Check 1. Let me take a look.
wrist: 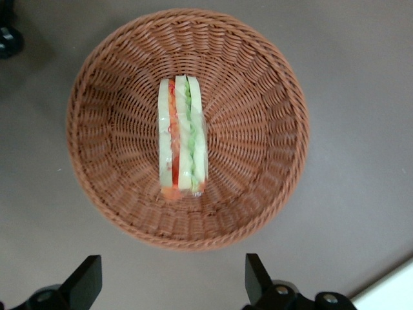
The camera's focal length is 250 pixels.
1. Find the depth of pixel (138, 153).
Approximately 34.7 centimeters
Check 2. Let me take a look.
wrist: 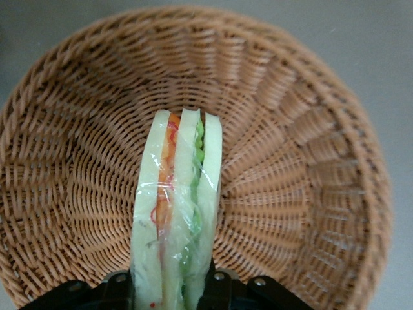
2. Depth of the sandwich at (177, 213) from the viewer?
Approximately 14.0 centimeters
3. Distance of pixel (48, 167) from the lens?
Approximately 21.2 centimeters
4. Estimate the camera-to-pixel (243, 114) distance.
Approximately 20.6 centimeters
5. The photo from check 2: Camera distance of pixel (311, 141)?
Approximately 19.1 centimeters
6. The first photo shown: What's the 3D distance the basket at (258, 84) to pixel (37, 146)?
Approximately 32.6 centimeters
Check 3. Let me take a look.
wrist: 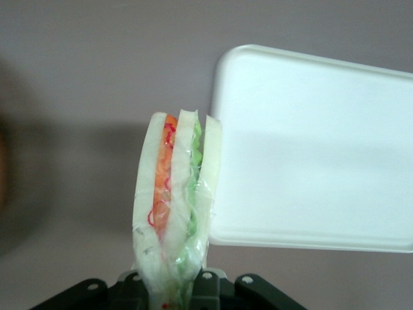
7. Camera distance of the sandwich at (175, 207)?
Approximately 12.5 centimeters
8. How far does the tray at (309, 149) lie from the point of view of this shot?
Approximately 35.4 centimeters
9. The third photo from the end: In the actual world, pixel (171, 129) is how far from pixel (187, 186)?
Approximately 6.7 centimeters
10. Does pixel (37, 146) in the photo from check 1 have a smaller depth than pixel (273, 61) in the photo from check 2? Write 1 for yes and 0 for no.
0
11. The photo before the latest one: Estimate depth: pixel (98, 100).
Approximately 20.7 centimeters
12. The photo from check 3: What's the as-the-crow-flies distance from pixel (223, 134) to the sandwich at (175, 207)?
Approximately 21.9 centimeters
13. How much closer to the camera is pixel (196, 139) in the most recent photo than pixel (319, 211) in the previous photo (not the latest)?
5.2 centimeters
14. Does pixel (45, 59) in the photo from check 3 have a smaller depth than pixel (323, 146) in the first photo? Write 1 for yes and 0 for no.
1
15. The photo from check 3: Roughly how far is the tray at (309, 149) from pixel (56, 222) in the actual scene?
Approximately 36.1 centimeters
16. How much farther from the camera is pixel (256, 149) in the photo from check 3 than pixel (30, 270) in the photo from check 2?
13.9 centimeters
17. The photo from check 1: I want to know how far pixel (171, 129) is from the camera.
Approximately 27.3 centimeters
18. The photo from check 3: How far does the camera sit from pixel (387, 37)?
Approximately 33.8 centimeters
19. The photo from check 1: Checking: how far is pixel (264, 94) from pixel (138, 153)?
Approximately 18.9 centimeters
